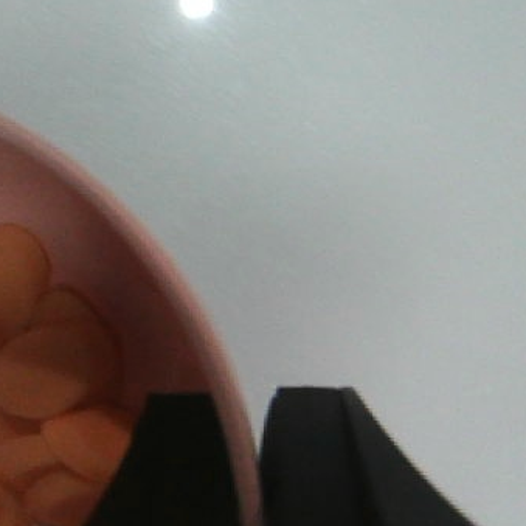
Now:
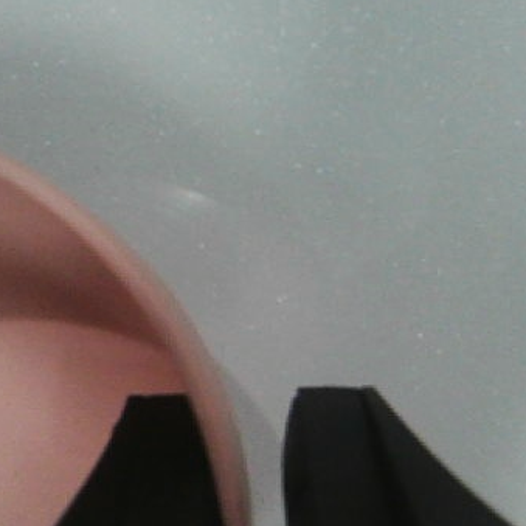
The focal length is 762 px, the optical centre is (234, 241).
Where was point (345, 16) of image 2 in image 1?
[454, 280]
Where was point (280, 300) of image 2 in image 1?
[426, 444]
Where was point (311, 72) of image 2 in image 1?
[437, 310]
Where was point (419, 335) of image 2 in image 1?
[507, 466]
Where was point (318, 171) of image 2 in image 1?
[444, 367]
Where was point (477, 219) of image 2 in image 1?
out of view
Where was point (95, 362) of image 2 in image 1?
hidden
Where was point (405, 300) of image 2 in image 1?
[498, 445]
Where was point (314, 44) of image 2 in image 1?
[438, 294]
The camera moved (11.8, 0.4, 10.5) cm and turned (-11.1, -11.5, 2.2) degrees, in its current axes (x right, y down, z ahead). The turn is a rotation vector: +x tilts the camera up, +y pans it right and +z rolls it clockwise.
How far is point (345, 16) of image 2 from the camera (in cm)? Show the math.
Match in image 1: (454, 280)
Lens distortion: small
Without the rotation = (454, 280) rotated by (11.1, 11.5, -2.2) degrees = (635, 116)
Disparity in x = 635 - 345 = 290 px
Pixels from centre = 635 - 234 = 401 px
Depth = (focal length * move right - pixels from centre * move ahead) / disparity = (762 * 11.8 - 401 * 10.5) / 290 = (8991.6 - 4210.5) / 290 = 4781.1 / 290 = 16.5 cm
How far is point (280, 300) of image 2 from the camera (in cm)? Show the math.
Match in image 1: (426, 444)
Lens distortion: small
Without the rotation = (426, 444) rotated by (11.1, 11.5, -2.2) degrees = (596, 290)
Disparity in x = 596 - 280 = 316 px
Pixels from centre = 596 - 234 = 362 px
Depth = (focal length * move right - pixels from centre * move ahead) / disparity = (762 * 11.8 - 362 * 10.5) / 316 = (8991.6 - 3801) / 316 = 5190.6 / 316 = 16.4 cm
